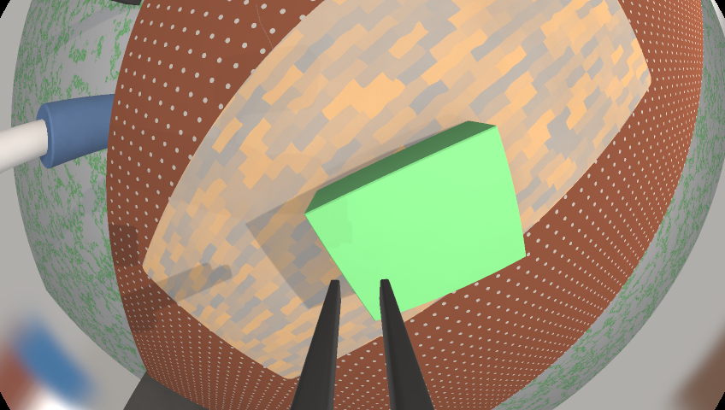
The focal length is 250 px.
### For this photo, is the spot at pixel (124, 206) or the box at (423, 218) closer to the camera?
The box at (423, 218) is in front.

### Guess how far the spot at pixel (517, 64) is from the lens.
It's roughly 13.5 cm from the lens.

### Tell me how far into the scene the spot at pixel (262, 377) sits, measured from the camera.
Its depth is about 27.0 cm.

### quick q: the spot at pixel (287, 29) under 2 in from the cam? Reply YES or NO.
NO

